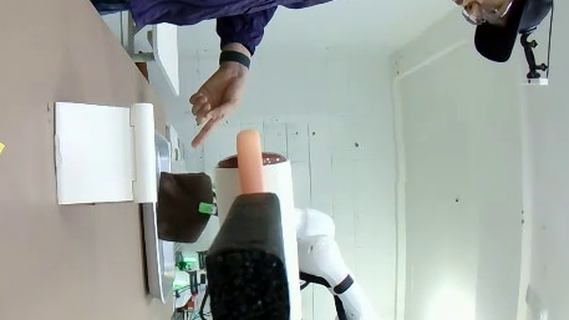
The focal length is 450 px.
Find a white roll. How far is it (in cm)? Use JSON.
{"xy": [146, 183], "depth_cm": 47.2}
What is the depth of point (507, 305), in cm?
240.4
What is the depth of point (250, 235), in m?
0.09
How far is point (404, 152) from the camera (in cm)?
400.4
